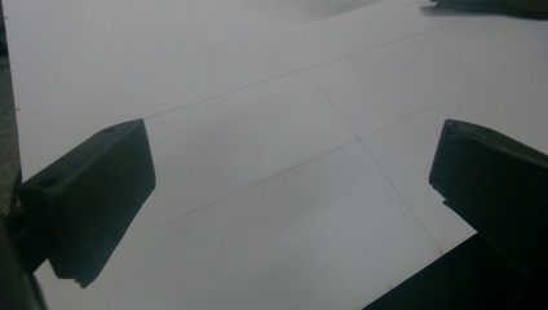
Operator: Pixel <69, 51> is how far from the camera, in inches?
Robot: 10.4
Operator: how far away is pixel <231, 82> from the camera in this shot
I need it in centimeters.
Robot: 26.5
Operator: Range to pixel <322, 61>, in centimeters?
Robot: 29.2
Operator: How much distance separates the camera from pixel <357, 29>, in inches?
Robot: 12.8
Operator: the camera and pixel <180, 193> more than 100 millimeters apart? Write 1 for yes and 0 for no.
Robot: 1
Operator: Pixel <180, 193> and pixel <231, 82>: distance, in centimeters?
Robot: 11.8
